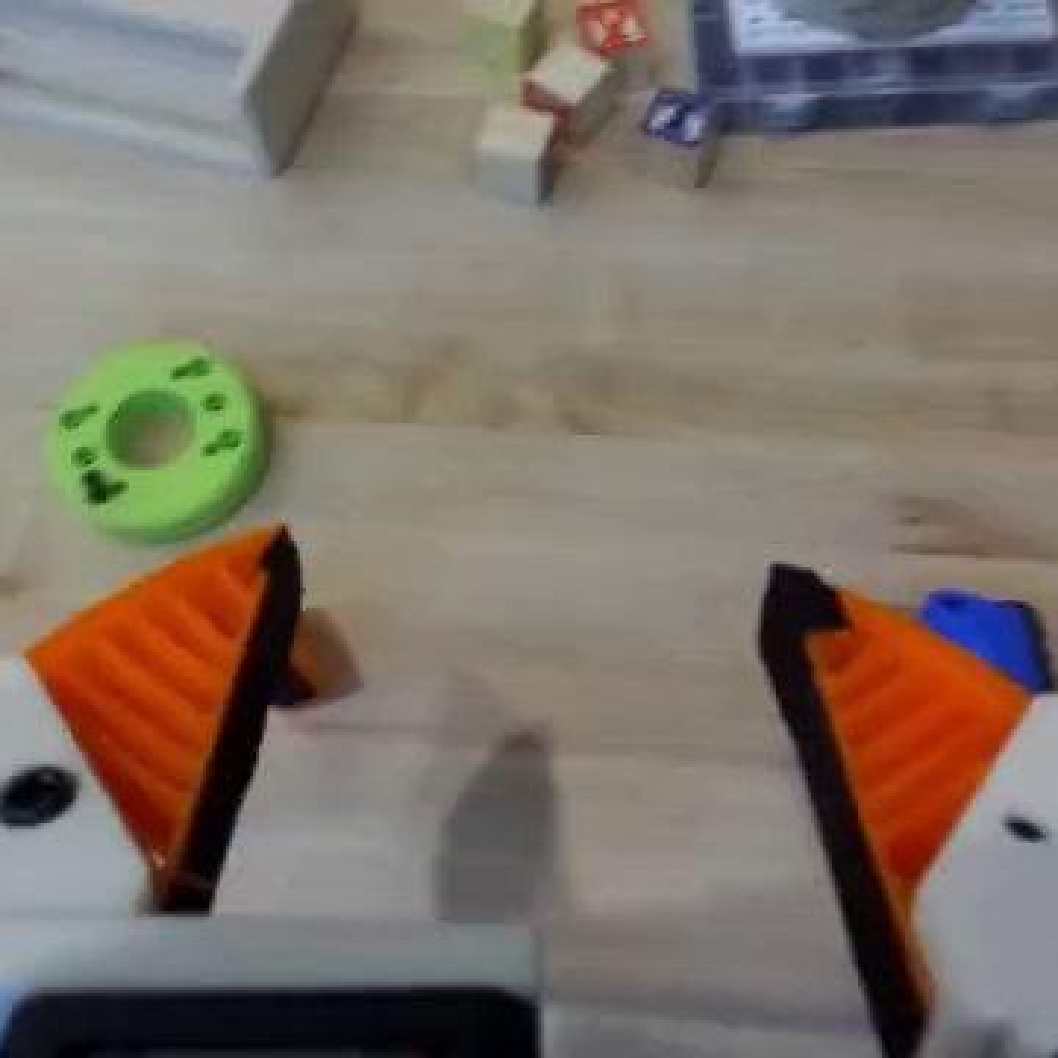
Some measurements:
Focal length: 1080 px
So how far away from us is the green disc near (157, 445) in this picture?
46.4 cm

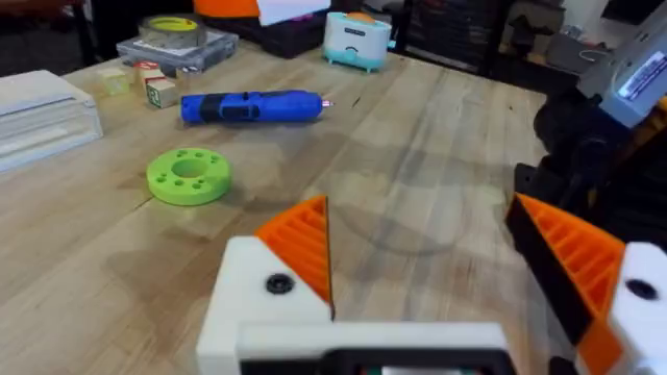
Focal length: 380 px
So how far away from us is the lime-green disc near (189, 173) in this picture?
43.7 cm

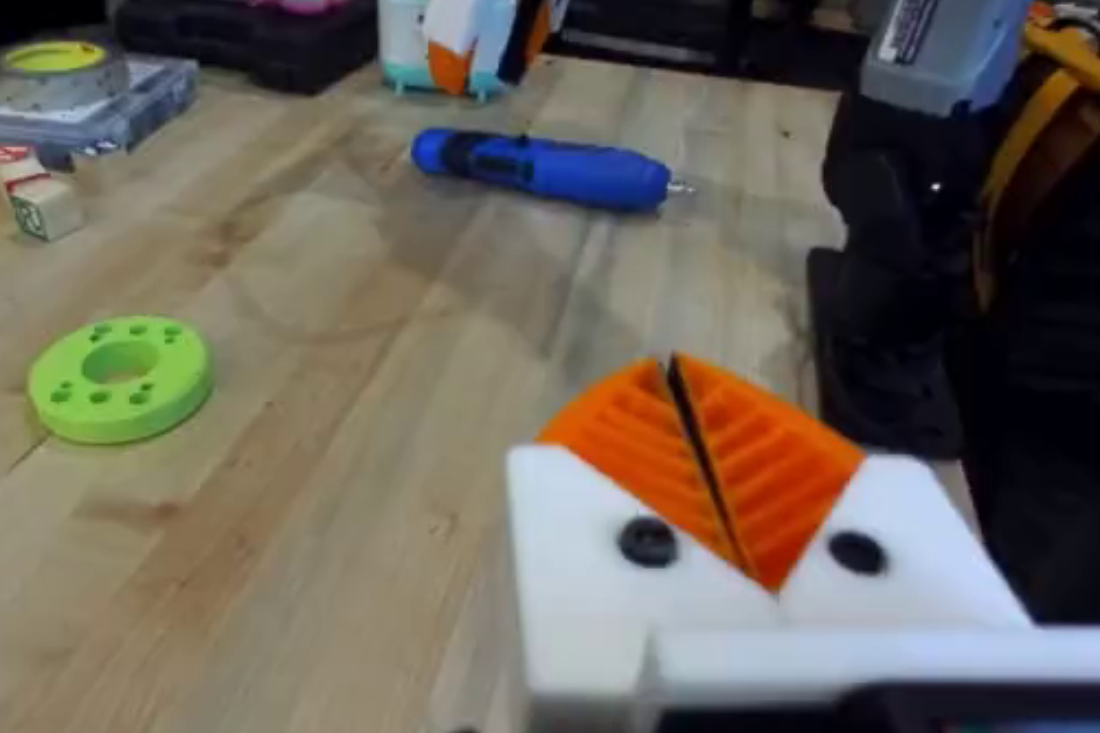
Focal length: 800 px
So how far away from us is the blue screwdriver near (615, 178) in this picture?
59.4 cm

